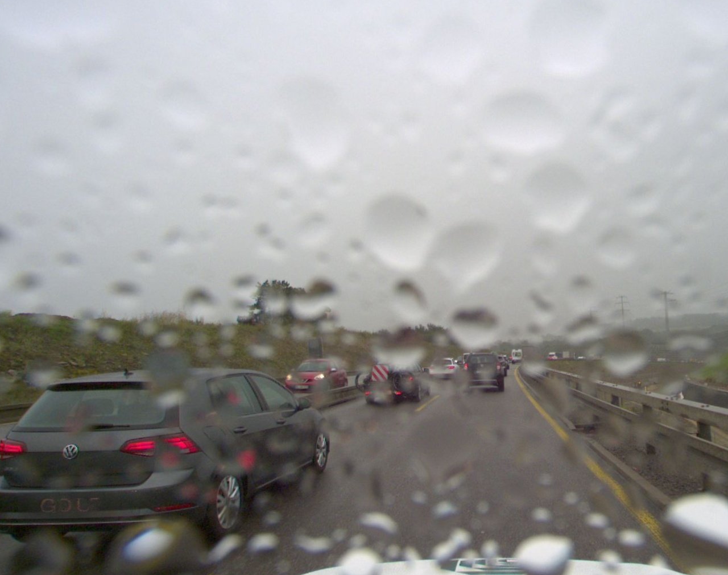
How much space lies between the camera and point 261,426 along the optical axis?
5.54 m

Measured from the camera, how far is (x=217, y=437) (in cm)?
462

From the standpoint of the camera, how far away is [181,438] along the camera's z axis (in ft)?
13.9

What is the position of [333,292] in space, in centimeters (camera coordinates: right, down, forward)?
(-72, 17, 1702)

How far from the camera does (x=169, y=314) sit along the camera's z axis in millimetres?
47574

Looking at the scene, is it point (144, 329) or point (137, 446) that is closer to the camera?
point (137, 446)

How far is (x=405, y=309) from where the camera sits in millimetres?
17017

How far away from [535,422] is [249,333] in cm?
5193

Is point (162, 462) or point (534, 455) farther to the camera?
point (534, 455)

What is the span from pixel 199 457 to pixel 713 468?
13.6 ft

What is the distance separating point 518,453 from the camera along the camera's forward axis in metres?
7.85

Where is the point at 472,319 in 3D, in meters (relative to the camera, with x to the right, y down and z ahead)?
(4.49, 1.28, 21.90)

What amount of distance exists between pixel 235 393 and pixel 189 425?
3.18 ft

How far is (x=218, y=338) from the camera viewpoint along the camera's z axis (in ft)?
168

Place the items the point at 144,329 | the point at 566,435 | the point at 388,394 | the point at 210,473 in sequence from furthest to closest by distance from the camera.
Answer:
1. the point at 144,329
2. the point at 388,394
3. the point at 566,435
4. the point at 210,473

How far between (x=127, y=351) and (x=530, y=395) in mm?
26877

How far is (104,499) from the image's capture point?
4036 millimetres

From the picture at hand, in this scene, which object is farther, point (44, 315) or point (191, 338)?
point (191, 338)

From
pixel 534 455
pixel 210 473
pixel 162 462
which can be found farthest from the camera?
pixel 534 455

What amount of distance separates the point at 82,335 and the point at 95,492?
35026mm

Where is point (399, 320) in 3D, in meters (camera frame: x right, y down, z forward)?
(1.22, 1.01, 17.06)

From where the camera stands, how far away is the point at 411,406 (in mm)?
16965

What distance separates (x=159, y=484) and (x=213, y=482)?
662 mm
